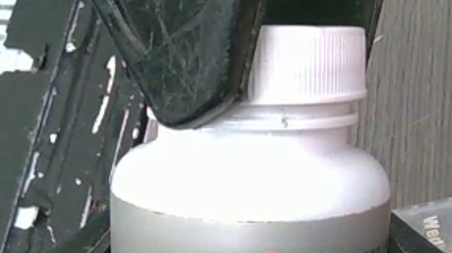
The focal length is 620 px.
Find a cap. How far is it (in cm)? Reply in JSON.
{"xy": [304, 64], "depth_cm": 9.4}
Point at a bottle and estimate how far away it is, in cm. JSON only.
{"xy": [252, 217], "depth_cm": 9.0}
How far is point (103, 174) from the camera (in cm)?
35.0
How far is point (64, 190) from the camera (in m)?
0.350
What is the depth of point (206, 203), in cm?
9.1
